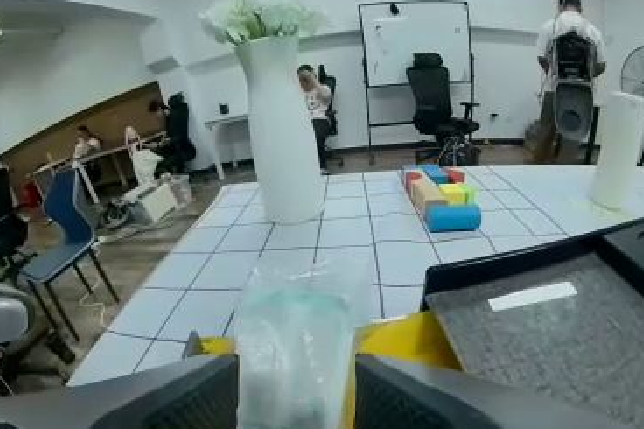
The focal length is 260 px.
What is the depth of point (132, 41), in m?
2.81
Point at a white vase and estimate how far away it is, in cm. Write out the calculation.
Location: (286, 156)
Opposite edges: (263, 40), (299, 222)
Apparent span = sqrt((299 - 263)^2 + (222 - 40)^2) = 186 px
Actual span: about 23.0 cm
Distance = focal length * actual span / apparent span = 260 * 23.0 / 186 = 32.2 cm
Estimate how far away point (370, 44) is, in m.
2.50
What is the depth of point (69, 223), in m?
1.25
